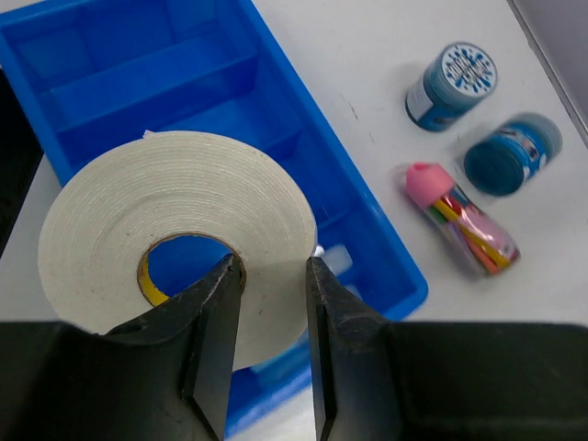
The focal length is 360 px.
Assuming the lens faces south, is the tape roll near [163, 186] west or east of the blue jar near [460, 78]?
East

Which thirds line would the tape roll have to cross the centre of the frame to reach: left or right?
Right

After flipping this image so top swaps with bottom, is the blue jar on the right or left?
Right

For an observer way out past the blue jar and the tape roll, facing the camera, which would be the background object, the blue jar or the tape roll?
The tape roll

